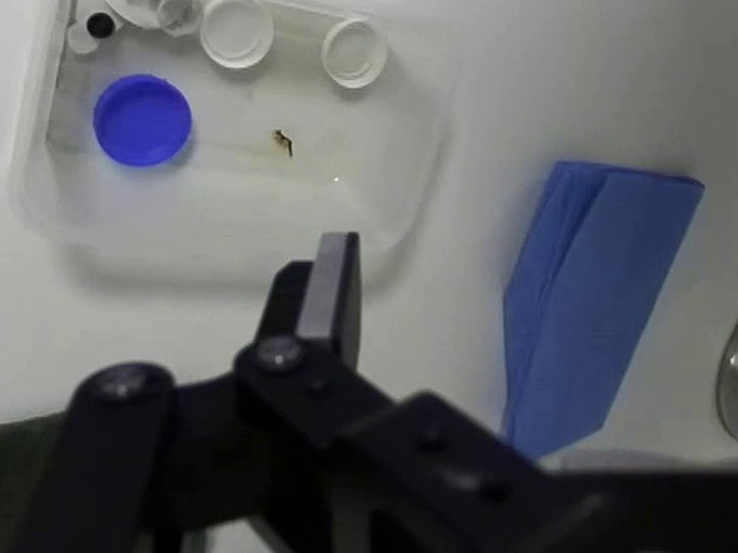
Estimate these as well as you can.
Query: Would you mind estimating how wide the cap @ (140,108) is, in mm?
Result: 39 mm.
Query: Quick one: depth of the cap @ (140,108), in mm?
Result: 385 mm.
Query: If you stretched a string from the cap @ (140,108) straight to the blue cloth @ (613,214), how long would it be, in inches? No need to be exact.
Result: 11 in.
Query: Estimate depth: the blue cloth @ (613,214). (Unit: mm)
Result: 530 mm.
